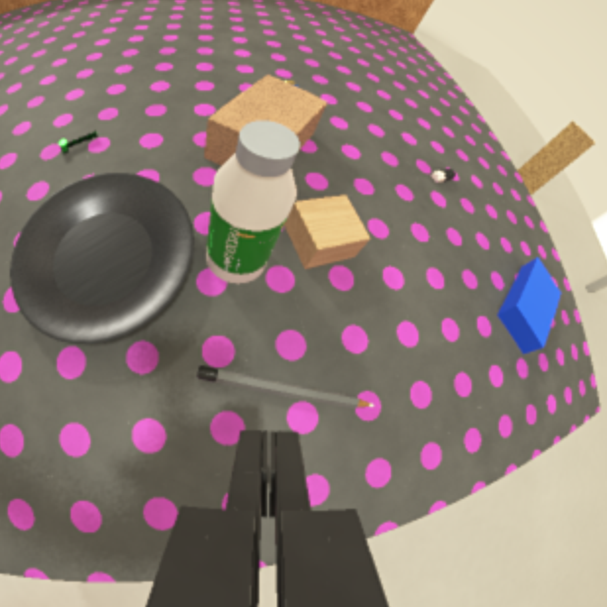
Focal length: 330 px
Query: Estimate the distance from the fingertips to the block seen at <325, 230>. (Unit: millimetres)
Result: 170
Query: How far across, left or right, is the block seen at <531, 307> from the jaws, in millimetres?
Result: right 284
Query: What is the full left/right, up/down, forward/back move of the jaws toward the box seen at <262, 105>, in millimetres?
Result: left 8, up 230, forward 160
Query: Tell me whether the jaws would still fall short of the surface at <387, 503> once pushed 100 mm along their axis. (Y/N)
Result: N
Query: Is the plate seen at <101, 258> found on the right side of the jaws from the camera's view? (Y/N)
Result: N
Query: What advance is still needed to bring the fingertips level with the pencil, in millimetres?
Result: 88
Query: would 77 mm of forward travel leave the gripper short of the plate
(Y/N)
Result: Y
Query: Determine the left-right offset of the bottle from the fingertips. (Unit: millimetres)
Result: left 8
